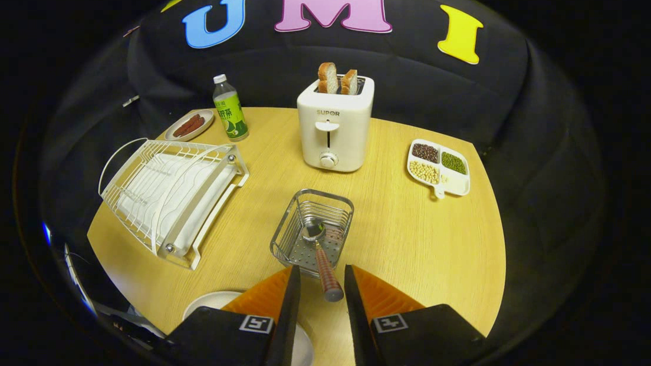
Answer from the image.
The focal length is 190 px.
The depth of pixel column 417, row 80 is 476mm.
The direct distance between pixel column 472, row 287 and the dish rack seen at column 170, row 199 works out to 611mm.
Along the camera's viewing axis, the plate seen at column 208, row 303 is 187mm out.
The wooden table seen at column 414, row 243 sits 265mm from the camera.
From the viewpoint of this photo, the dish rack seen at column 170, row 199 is 320mm away.
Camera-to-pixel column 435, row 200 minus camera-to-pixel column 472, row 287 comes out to 124mm.
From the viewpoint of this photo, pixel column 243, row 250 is 266mm away.
